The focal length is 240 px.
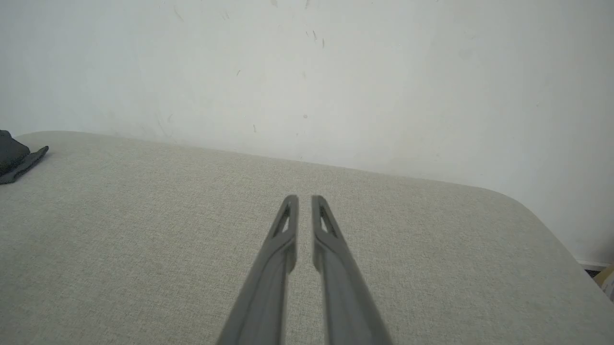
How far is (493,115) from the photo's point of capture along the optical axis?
0.473m

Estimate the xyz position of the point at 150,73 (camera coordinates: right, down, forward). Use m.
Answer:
(-0.365, -0.235, 0.547)

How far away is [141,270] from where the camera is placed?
0.744ft

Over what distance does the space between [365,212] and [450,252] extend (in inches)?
4.42

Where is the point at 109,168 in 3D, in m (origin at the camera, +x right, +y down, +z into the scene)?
(-0.315, -0.007, 0.373)

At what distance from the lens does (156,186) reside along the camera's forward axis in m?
0.337

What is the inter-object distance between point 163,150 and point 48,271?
0.274m

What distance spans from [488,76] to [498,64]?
0.079 feet

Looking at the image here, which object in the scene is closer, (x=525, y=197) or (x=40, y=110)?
(x=525, y=197)

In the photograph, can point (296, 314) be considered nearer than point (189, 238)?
Yes

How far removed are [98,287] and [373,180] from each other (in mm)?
386

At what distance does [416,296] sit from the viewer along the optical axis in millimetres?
233

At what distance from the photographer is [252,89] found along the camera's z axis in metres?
0.528

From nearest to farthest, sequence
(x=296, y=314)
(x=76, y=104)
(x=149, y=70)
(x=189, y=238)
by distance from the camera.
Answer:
1. (x=296, y=314)
2. (x=189, y=238)
3. (x=149, y=70)
4. (x=76, y=104)

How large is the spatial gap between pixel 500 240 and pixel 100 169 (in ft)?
1.982

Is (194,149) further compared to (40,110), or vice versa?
(40,110)

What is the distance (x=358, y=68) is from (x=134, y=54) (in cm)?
50.3

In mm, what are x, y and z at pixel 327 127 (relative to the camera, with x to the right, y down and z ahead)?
(52, -105, 551)

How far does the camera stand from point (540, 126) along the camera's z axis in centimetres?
46.8

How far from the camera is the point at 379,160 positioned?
57.6 cm

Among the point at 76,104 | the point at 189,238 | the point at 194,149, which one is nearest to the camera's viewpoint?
the point at 189,238

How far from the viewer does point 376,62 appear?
456 mm

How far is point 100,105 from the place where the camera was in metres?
0.624
